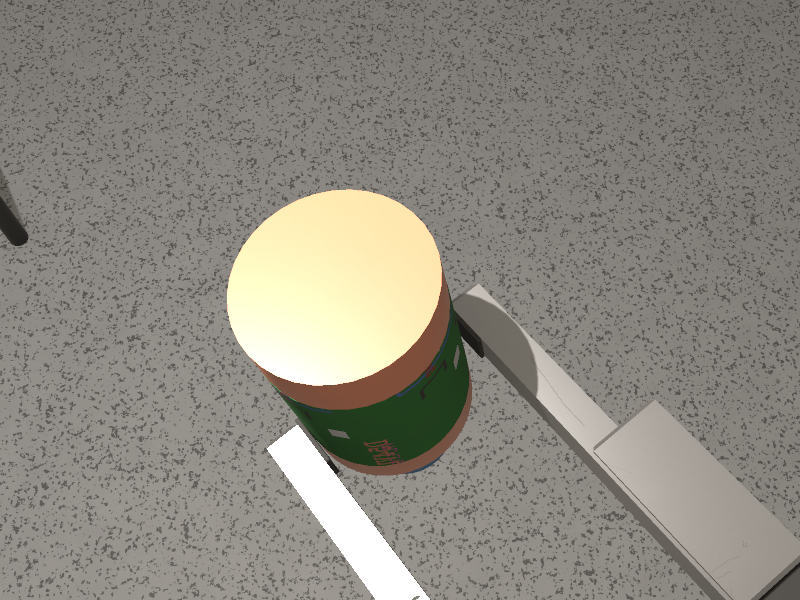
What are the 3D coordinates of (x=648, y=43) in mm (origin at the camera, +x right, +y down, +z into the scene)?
(426, -440, 1540)

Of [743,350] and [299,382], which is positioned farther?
[743,350]

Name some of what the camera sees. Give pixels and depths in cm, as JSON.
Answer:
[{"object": "bottle", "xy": [355, 329], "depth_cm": 18.9}]

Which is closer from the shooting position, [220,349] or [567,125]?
[220,349]

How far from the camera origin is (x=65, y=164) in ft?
4.655

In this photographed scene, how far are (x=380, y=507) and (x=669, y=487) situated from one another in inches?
40.06

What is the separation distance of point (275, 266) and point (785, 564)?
5.07 inches

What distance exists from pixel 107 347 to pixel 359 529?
3.763 feet

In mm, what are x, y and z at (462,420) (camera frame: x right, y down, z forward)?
(17, 33, 244)

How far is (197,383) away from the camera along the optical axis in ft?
4.148

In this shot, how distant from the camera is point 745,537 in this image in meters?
0.198

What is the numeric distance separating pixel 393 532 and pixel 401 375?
1029mm

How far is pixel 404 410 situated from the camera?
207 millimetres

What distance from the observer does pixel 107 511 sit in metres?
1.186

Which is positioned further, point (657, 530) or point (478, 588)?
point (478, 588)

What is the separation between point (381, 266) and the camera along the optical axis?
195 millimetres

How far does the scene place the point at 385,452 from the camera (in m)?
0.227

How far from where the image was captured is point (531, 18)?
156.1 cm
